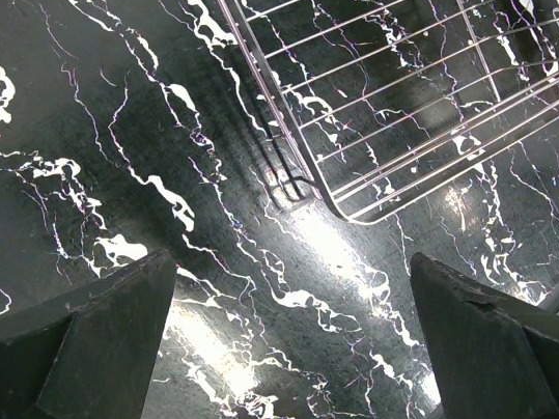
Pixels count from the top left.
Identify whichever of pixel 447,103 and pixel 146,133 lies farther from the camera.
Pixel 447,103 is the more distant one.

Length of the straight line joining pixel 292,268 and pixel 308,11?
~21.7 cm

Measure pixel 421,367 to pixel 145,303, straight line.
roughly 32.8 cm

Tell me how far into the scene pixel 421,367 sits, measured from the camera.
Its depth is about 37.3 cm.

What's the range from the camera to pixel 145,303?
Approximately 12.2 cm.

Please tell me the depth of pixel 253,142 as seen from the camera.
That's 33.3 cm.

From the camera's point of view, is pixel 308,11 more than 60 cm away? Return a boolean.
false

